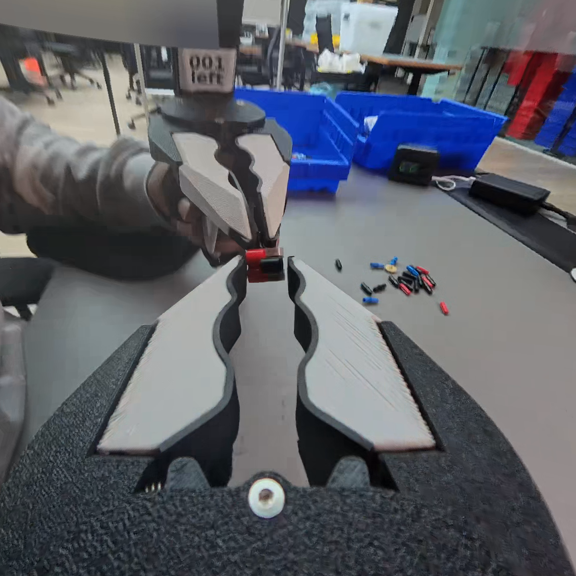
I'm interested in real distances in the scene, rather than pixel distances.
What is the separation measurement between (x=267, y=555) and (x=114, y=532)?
0.023 meters

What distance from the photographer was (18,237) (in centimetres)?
142.0

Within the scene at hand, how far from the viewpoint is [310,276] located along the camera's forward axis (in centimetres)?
11.9

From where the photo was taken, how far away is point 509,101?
445.2 cm

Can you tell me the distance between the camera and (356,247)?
40.6 cm

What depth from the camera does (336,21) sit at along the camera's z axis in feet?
14.618

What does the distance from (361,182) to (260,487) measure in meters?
0.601

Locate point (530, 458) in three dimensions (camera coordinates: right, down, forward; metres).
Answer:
(0.155, 0.110, 0.214)

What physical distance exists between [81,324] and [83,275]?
0.236 feet

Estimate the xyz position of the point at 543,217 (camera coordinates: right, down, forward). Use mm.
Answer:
(412, -114, 547)

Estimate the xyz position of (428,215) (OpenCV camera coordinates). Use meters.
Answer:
(0.214, -0.111, 0.507)

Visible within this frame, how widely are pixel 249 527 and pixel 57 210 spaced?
1.303 feet

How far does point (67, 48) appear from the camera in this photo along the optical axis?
3985 millimetres

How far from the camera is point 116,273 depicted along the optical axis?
30.7cm

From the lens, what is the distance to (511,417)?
0.781ft

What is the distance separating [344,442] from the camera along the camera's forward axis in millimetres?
67

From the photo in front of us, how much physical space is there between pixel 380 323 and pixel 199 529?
6.9cm

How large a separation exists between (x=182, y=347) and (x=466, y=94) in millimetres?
6361
